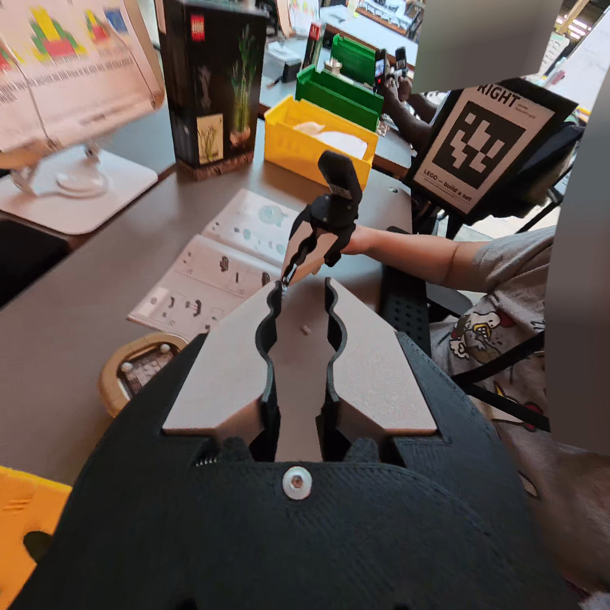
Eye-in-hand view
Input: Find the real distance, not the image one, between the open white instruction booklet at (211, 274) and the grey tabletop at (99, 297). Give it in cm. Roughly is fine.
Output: About 16 cm.
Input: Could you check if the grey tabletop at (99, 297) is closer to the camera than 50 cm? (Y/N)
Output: Y.
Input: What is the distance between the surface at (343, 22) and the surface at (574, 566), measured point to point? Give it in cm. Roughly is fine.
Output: About 258 cm.
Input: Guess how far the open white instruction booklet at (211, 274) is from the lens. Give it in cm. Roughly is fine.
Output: About 43 cm.
